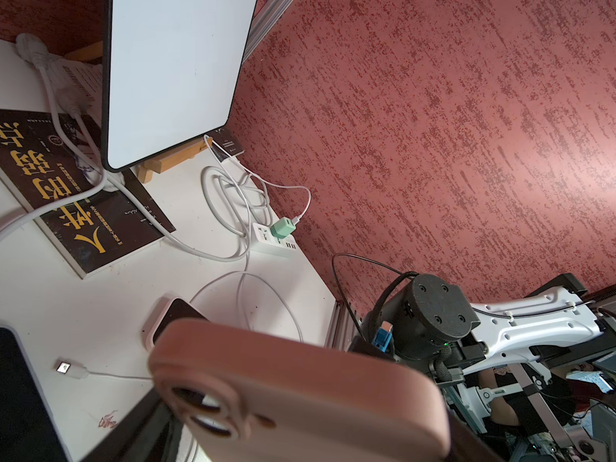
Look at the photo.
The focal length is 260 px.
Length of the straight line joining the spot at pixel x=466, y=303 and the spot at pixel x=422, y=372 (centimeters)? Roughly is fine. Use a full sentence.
The direct distance between the spot at pixel x=466, y=303 and the spot at pixel x=422, y=372 works out to 8 centimeters.

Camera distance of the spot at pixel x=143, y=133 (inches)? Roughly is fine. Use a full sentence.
From where the picture was taken, the spot at pixel x=143, y=133 is about 13 inches away.

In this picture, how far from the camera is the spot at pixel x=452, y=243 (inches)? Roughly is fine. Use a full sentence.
The estimated depth of the spot at pixel x=452, y=243 from the camera is 28 inches.

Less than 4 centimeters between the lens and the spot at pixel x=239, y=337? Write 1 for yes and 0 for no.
0

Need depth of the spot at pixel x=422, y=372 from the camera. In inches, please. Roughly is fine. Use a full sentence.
In this image, the depth of the spot at pixel x=422, y=372 is roughly 11 inches.

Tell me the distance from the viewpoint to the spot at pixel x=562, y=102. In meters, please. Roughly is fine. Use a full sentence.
From where the picture was taken, the spot at pixel x=562, y=102 is about 0.59 meters away.

